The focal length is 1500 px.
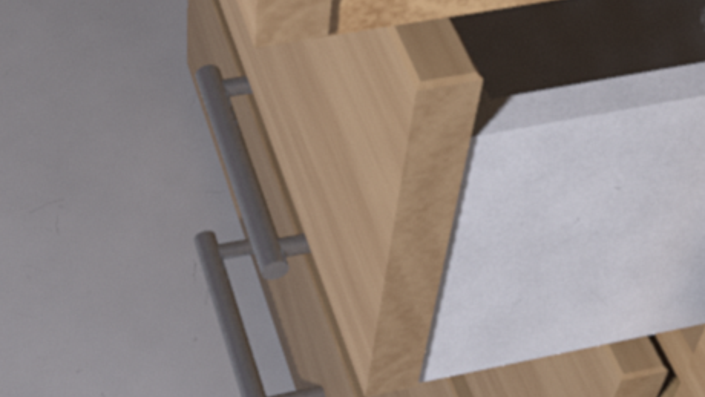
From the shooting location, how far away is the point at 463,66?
0.258m

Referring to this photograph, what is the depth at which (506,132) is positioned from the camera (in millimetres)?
274

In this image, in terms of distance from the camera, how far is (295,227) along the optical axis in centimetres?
66.3

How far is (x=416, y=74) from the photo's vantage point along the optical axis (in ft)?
0.840

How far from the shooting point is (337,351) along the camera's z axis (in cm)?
62.4

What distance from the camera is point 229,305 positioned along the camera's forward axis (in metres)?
0.685

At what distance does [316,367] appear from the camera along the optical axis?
0.668 meters

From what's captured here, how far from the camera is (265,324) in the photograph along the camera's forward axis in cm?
76.1
